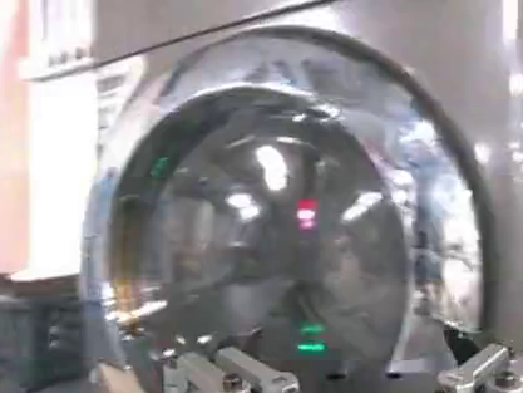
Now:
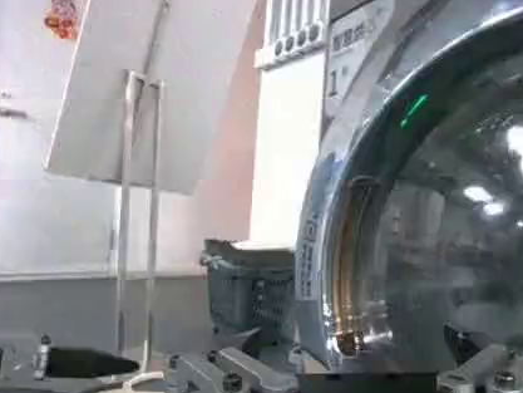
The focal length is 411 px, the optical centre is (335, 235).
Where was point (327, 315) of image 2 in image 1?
[112, 308]
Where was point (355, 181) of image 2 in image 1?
[125, 200]
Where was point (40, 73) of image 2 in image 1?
out of view
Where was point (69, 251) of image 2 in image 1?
out of view
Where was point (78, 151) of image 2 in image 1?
out of view
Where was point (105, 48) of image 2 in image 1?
out of view
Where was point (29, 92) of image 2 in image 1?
out of view
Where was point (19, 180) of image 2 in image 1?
out of view
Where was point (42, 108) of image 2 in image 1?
out of view
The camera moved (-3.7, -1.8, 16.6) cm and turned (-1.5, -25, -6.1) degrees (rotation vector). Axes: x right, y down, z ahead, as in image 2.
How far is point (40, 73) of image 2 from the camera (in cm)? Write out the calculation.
Same point in image 1: out of view, so can't triangulate
Depth by eye ≈ 271.0 cm
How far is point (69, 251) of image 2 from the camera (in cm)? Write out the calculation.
Same point in image 1: out of view, so can't triangulate
Depth by eye ≈ 287.5 cm
